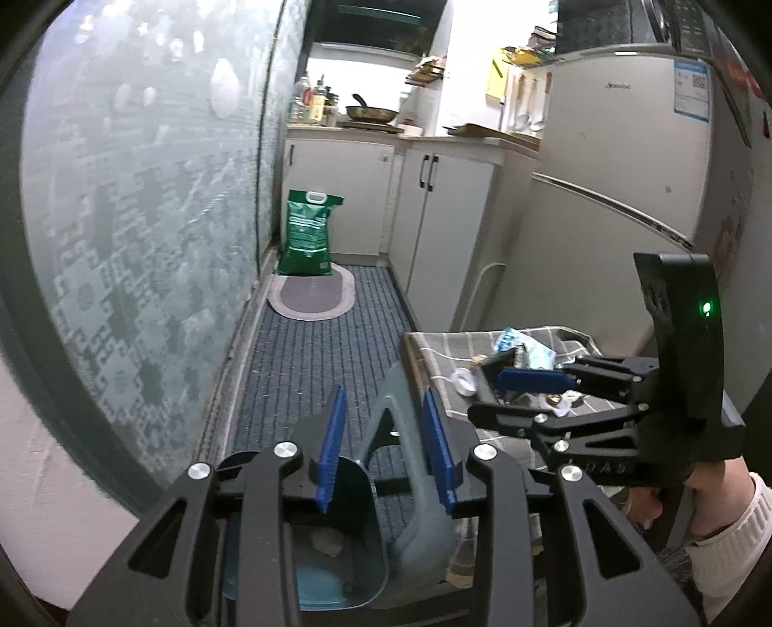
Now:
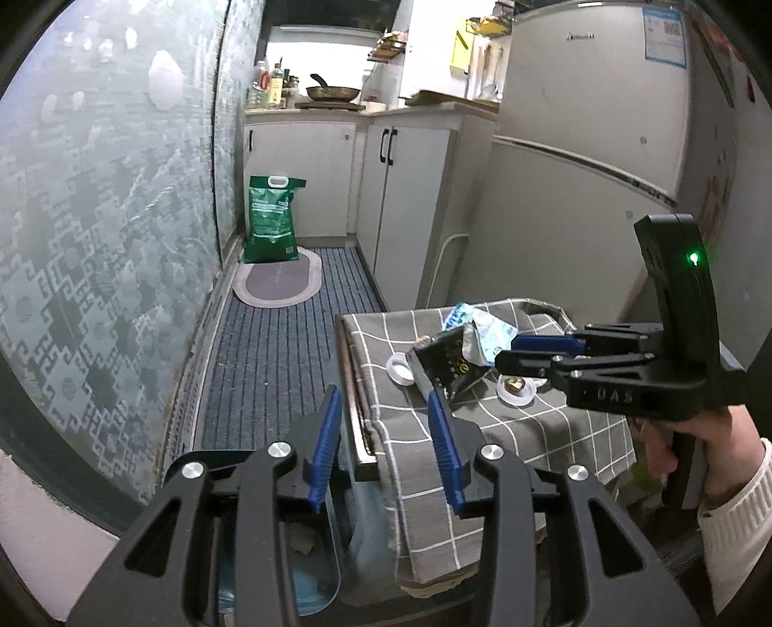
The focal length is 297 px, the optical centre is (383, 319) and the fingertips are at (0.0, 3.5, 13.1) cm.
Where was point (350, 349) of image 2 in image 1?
[418, 362]
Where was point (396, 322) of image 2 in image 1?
[455, 342]
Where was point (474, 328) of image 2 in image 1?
[523, 350]
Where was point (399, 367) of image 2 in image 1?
[461, 380]
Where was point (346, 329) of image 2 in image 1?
[413, 345]
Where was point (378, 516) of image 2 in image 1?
[436, 518]
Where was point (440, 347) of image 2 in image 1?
[498, 364]
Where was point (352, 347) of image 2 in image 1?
[422, 361]
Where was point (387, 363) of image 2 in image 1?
[452, 376]
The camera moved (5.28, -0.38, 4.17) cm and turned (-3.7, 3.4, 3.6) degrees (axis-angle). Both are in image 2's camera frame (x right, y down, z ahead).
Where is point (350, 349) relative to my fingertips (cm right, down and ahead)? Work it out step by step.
Match in image 1: (418, 362)
Lens distortion: small
Without the rotation = (418, 362) rotated by (3.7, -3.4, -3.6) degrees = (402, 341)
Parallax in x = 402 − 350 = 52 px
Pixels from centre = 402 − 383 = 19 px
Depth = (focal length × move right − pixels from centre × move ahead) ÷ parallax = (297 × 5.28 − 19 × 4.17) ÷ 52 = (1568.16 − 79.23) ÷ 52 = 1488.93 ÷ 52 = 28.6 cm
Right of the camera = (x − centre x) × depth ÷ focal length = (350 − 383) × 28.6 ÷ 297 = -3.2 cm
Down from the camera = (y − centre y) × depth ÷ focal length = (349 − 319) × 28.6 ÷ 297 = 2.9 cm
Offset = (right, down, depth) − fingertips = (-3.2, 2.9, 28.6) − (0.0, 3.5, 13.1) = (-3.2, -0.6, 15.5) cm
Between the fingers? no
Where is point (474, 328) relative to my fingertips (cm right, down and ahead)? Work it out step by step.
Match in image 1: (523, 350)
Lens distortion: too large to triangulate
Depth by eye ≈ 26.0 cm
Right of the camera ≈ 8.2 cm
Down from the camera ≈ 0.8 cm
Offset = (right, down, depth) − fingertips = (8.2, 0.8, 26.0) − (0.0, 3.5, 13.1) = (8.2, -2.7, 12.9) cm
Between the fingers? no
